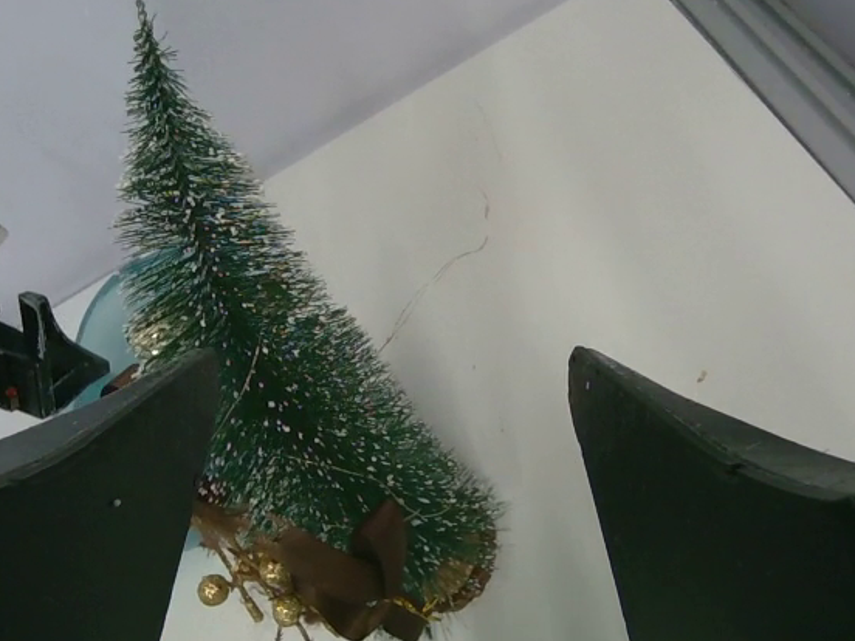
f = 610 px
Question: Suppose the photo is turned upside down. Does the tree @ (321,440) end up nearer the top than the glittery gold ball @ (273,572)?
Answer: no

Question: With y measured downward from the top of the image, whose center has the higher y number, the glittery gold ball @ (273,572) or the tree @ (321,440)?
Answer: the glittery gold ball

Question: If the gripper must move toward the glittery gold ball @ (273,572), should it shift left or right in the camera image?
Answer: left

